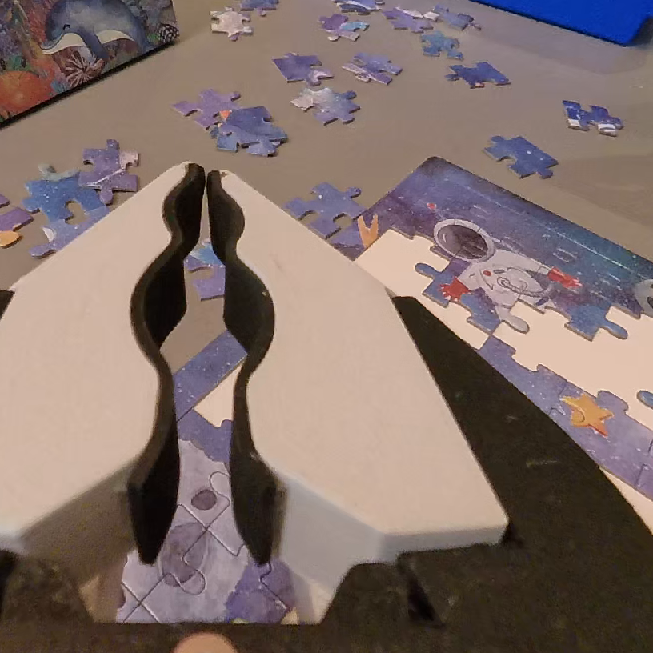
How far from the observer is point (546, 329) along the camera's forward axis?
28.6 centimetres

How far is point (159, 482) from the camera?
0.07 metres

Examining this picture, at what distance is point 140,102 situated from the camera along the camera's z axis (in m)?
0.33

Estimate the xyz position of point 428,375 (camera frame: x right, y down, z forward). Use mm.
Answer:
(12, 5, 88)

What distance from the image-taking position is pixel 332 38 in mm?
424

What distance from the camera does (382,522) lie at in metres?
0.07

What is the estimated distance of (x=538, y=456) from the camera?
0.08 metres

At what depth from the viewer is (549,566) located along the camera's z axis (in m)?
0.07

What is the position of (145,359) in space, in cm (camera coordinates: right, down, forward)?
(-2.4, 0.4, 8.2)

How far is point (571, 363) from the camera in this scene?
27.6 cm

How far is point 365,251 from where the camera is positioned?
0.29 meters
